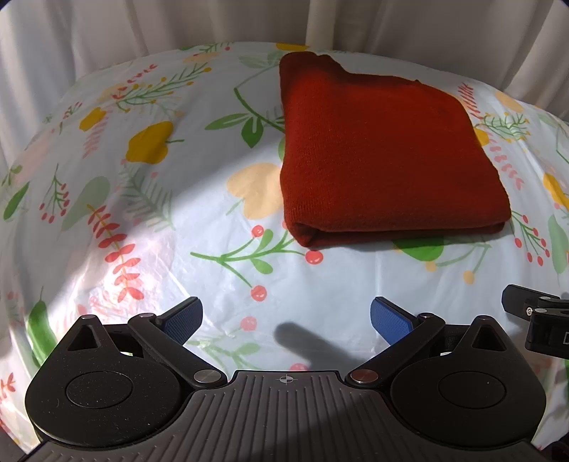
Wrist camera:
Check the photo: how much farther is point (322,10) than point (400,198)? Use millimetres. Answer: 154 millimetres
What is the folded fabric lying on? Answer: On the white floral cloth
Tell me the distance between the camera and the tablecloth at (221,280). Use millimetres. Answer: 207 millimetres
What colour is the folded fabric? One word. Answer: Red
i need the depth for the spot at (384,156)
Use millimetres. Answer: 192 millimetres
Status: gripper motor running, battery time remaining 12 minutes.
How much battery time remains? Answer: There are 12 minutes of battery time remaining.
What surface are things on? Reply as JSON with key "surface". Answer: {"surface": "patterned cloth"}
